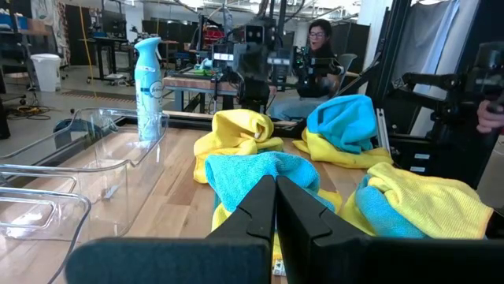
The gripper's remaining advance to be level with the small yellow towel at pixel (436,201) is 18.3 cm.
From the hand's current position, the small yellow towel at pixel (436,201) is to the right.
